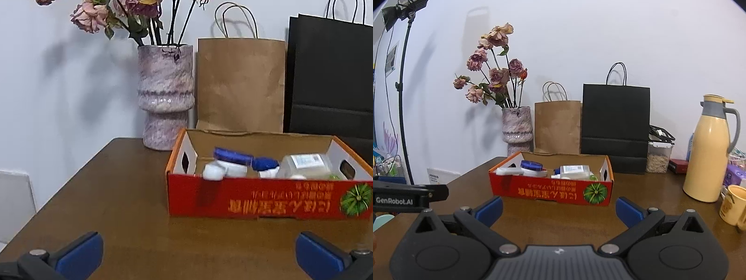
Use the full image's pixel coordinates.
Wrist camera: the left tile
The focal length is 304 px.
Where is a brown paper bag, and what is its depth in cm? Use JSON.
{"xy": [241, 83], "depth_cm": 66.6}
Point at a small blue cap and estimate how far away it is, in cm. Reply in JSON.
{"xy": [265, 164], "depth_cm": 58.9}
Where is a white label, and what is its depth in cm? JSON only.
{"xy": [303, 164], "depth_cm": 47.6}
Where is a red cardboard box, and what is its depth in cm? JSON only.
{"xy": [273, 203], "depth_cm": 42.0}
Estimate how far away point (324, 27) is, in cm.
56.8
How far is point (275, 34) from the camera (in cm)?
67.8
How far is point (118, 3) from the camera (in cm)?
59.9
